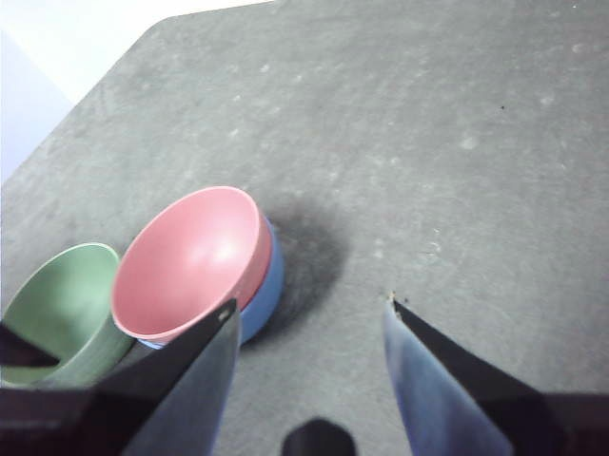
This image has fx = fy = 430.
### The red bowl at (190, 256) and the spot at (412, 250): distance?
A: 408 millimeters B: 220 millimeters C: 756 millimeters D: 119 millimeters
B

### What depth would a depth sensor at the camera report for the red bowl at (190, 256)?
A: 437 millimeters B: 257 millimeters
A

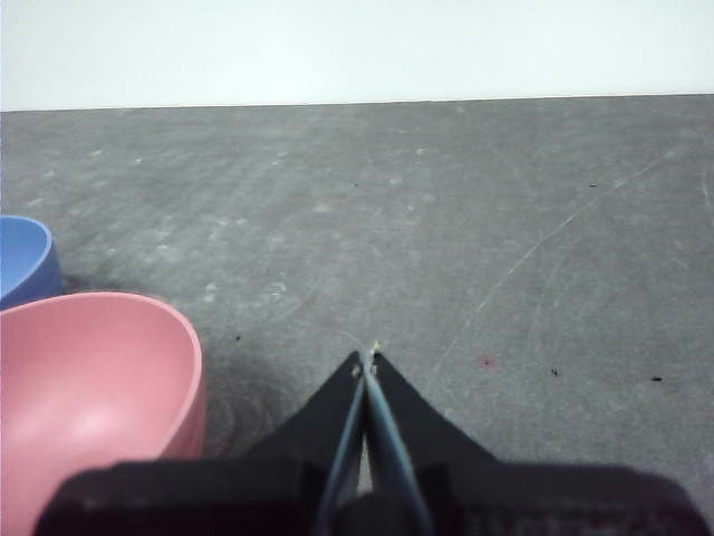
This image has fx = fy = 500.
### The red bowl at (96, 391) and the blue bowl at (23, 259): distance?
A: 139 millimeters B: 67 millimeters
A

### What depth would a depth sensor at the camera report for the red bowl at (96, 391)?
A: 269 millimeters B: 191 millimeters
A

